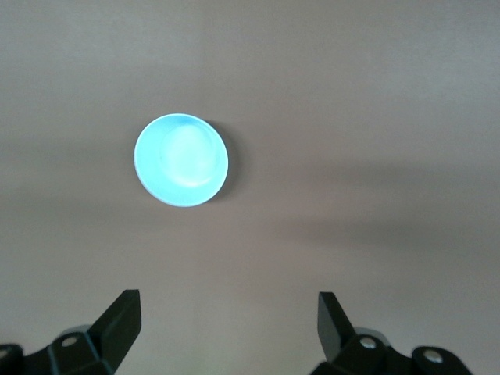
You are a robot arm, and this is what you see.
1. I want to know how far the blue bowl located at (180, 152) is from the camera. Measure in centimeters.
Looks like 41.8 cm.
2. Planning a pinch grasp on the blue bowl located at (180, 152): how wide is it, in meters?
About 0.119 m, judging by the image.
